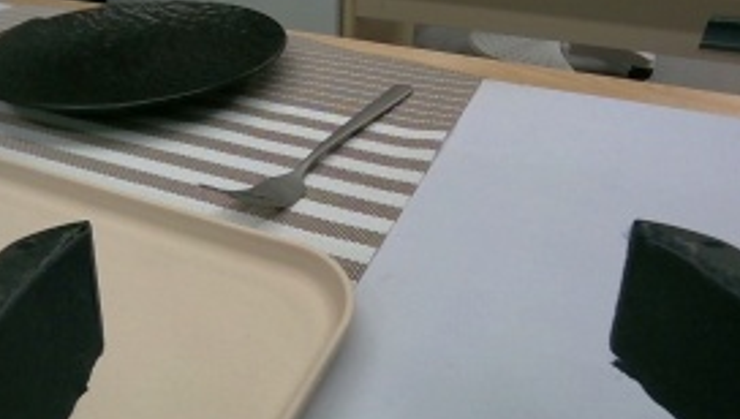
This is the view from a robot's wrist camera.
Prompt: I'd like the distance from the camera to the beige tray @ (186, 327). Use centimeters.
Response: About 20.6 cm.

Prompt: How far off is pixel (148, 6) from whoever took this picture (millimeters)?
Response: About 465 mm.

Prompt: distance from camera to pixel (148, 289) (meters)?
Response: About 0.220 m.

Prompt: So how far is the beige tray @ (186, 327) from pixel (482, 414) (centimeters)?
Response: About 10.4 cm.

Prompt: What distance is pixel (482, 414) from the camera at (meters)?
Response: About 0.187 m.

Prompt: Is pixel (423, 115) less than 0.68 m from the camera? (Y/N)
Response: Y.

